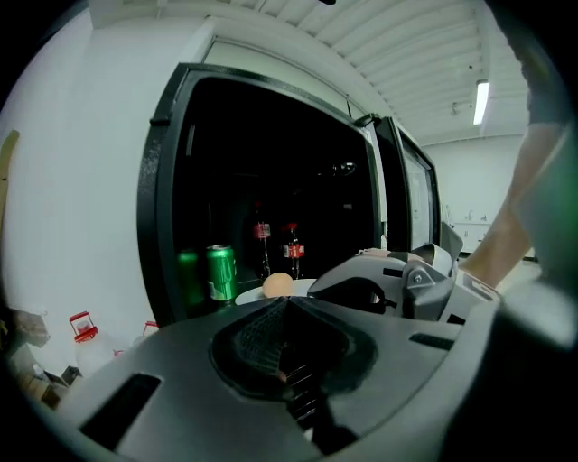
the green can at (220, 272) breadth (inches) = 2.2
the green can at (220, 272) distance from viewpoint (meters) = 0.258
